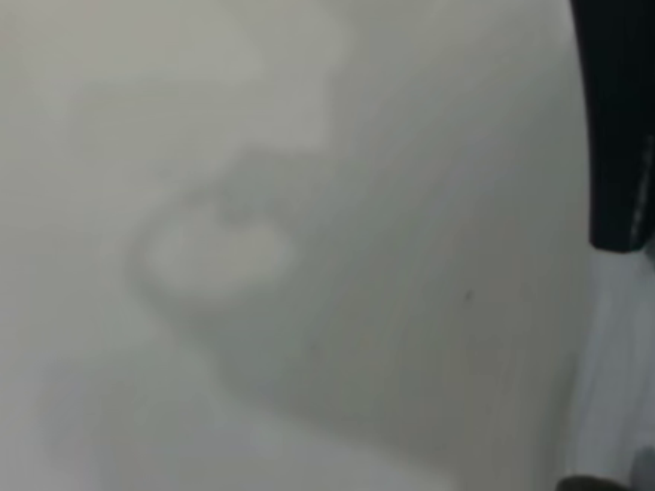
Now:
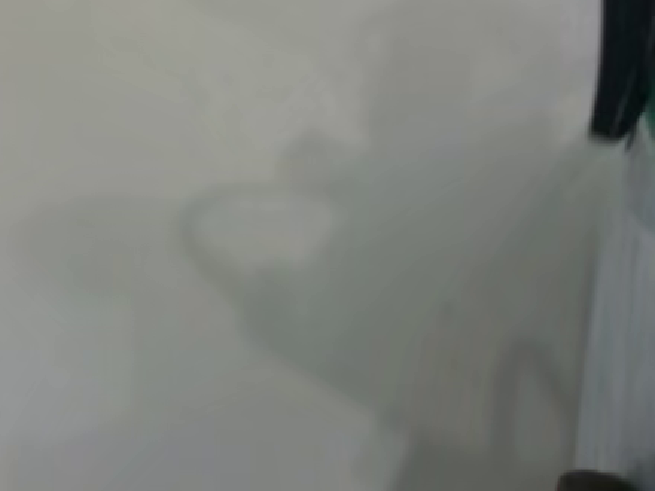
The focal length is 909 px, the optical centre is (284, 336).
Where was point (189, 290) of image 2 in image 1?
[147, 370]
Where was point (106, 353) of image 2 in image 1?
[68, 467]
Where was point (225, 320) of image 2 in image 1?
[194, 398]
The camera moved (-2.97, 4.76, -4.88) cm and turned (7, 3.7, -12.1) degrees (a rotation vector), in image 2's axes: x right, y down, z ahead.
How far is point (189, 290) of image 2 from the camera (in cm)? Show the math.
In image 1: (147, 370)
Lens distortion: small
With the camera's turn undone = (147, 370) rotated by (-7, -3.7, 12.1) degrees = (69, 446)
Disparity in y = 446 − 290 = 156 px
Pixels from centre = 446 − 336 = 110 px
Depth = (focal length × move down − pixels from centre × move ahead) / disparity = (909 × 4.76 − 110 × (-4.88)) / 156 = (4326.84 − (-536.8)) / 156 = 4863.64 / 156 = 31.2 cm
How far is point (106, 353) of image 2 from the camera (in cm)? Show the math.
In image 1: (68, 467)
Lens distortion: small
With the camera's turn undone = (68, 467) rotated by (-7, -3.7, 12.1) degrees = (-36, 529)
Disparity in y = 529 − 353 = 176 px
Pixels from centre = 529 − 336 = 193 px
Depth = (focal length × move down − pixels from centre × move ahead) / disparity = (909 × 4.76 − 193 × (-4.88)) / 176 = (4326.84 − (-941.84)) / 176 = 5268.68 / 176 = 29.9 cm
